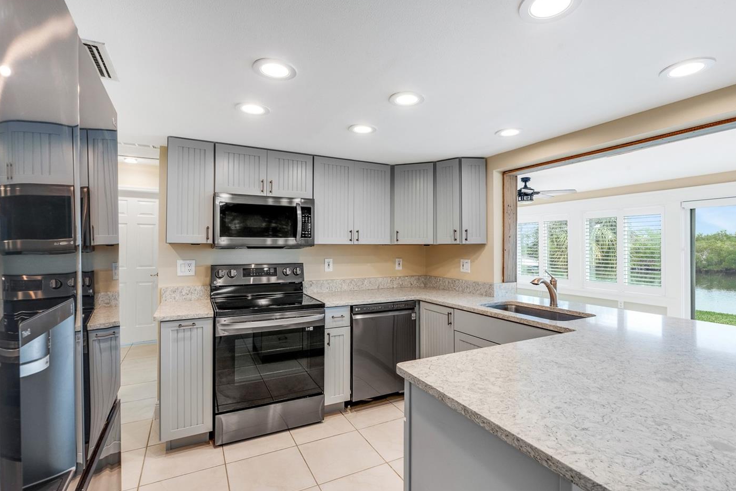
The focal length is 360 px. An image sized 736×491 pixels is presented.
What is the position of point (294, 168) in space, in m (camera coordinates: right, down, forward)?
(-0.65, -0.69, 3.22)

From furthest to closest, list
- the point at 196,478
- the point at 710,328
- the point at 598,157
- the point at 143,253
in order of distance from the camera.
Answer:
1. the point at 143,253
2. the point at 598,157
3. the point at 196,478
4. the point at 710,328

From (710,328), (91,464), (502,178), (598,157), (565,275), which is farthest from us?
(565,275)

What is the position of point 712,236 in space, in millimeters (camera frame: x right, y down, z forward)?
(4026, -101, 4037)

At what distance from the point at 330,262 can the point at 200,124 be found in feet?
5.63

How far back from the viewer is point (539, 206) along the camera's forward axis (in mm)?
6044

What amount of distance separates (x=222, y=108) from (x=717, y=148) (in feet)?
13.1

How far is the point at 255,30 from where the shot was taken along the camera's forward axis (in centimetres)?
143

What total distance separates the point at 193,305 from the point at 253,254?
68 centimetres

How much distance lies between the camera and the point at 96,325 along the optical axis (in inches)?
32.7

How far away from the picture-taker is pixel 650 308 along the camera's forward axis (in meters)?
4.58

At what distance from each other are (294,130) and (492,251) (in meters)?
2.01

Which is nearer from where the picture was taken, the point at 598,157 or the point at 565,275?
the point at 598,157

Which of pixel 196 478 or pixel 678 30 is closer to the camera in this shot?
pixel 678 30

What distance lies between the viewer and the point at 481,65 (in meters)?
1.65

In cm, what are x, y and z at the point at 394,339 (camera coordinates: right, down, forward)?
(24, 83, 315)

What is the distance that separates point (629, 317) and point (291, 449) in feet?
7.72

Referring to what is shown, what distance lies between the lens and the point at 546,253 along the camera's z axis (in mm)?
6029

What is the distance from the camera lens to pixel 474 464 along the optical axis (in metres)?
1.00

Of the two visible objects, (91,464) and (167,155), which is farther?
(167,155)

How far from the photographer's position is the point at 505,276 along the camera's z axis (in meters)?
3.32

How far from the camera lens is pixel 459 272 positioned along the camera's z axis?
368cm

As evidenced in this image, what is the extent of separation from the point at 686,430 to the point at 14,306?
129 cm
